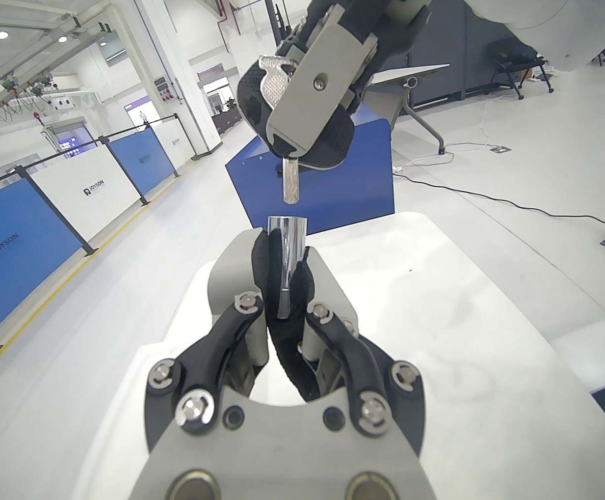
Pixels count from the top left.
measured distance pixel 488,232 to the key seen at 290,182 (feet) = 5.2
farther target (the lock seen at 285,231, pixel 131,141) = pixel 131,141
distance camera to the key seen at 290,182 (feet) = 0.4
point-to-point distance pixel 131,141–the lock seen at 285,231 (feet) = 16.6
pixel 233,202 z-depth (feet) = 9.0
